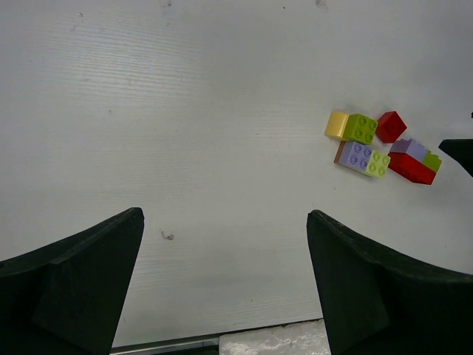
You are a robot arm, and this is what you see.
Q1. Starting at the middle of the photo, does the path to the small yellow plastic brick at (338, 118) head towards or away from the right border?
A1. towards

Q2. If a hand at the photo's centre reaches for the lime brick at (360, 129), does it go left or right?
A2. right

